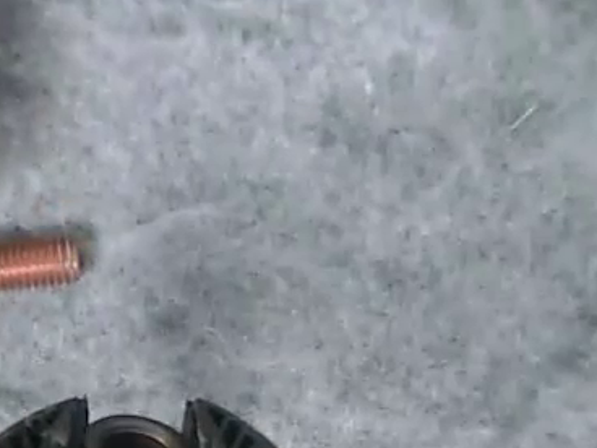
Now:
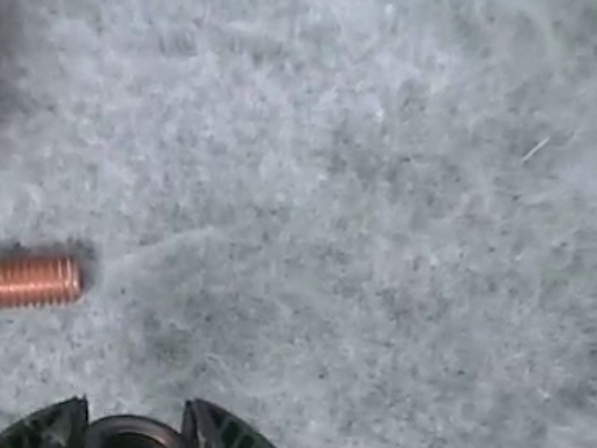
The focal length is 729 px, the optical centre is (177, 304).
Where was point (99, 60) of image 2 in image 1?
[92, 44]
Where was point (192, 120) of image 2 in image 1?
[184, 100]
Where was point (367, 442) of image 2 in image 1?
[363, 409]
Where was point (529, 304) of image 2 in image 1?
[520, 270]
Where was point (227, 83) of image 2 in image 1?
[218, 61]
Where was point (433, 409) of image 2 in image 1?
[428, 376]
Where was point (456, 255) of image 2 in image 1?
[447, 225]
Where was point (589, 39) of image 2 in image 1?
[575, 7]
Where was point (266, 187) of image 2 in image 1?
[259, 163]
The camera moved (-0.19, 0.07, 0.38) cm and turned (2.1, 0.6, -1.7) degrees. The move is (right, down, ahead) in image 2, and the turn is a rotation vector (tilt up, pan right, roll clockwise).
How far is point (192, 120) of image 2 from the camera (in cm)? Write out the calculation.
In image 1: (184, 100)
Lens distortion: small
Corrected for the turn = (184, 100) rotated by (-2.1, -0.6, 1.7) degrees = (182, 129)
Disparity in x = 182 - 192 = -10 px
Pixels from centre = 182 - 177 = 5 px
Depth = (focal length * move right - pixels from centre * move ahead) / disparity = (729 * (-0.19) - 5 * 0.38) / (-10) = (-138.51 - 1.9) / (-10) = -140.41 / (-10) = 14.0 cm
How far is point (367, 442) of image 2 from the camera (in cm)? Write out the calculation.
In image 1: (363, 409)
Lens distortion: small
Corrected for the turn = (363, 409) rotated by (-2.1, -0.6, 1.7) degrees = (352, 442)
Disparity in x = 352 - 367 = -15 px
Pixels from centre = 352 - 177 = 175 px
Depth = (focal length * move right - pixels from centre * move ahead) / disparity = (729 * (-0.19) - 175 * 0.38) / (-15) = (-138.51 - 66.5) / (-15) = -205.01 / (-15) = 13.7 cm
